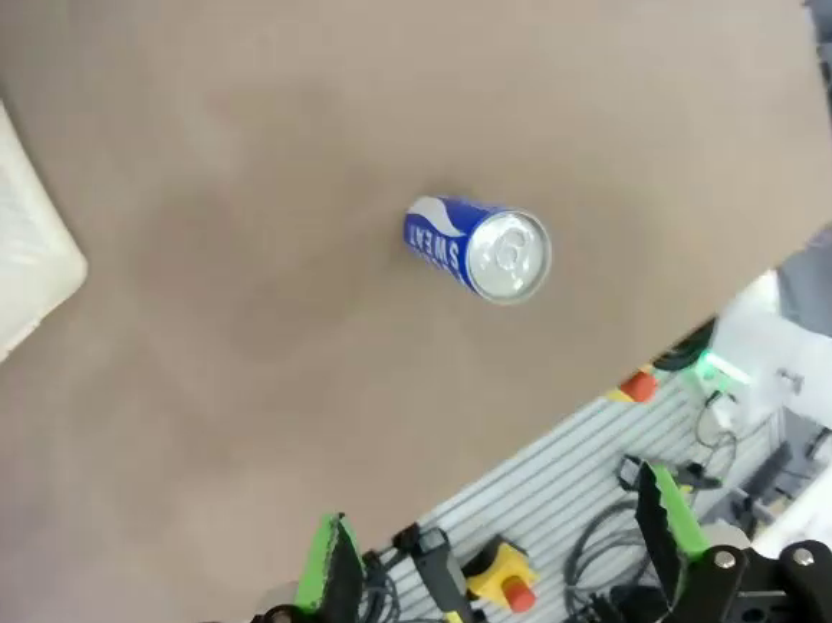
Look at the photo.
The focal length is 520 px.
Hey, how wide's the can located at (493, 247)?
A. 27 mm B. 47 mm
B
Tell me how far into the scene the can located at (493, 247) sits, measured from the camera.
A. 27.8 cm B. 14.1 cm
A
